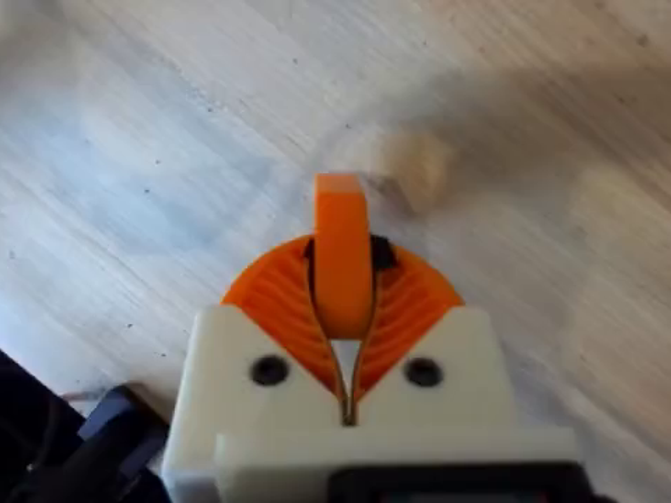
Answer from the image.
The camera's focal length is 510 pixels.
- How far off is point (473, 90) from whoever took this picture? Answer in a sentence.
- In this image, the depth of point (473, 90) is roughly 23.7 centimetres.
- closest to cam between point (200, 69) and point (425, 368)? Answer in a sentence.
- In the depth comparison of point (200, 69) and point (425, 368), the closer one is point (425, 368).
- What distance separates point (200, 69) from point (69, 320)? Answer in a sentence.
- Measured in 3D, the distance from point (200, 69) to point (69, 320) is 17.0 centimetres.
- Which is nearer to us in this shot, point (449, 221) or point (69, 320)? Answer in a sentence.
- From the camera's viewpoint, the closer of point (449, 221) and point (69, 320) is point (449, 221).
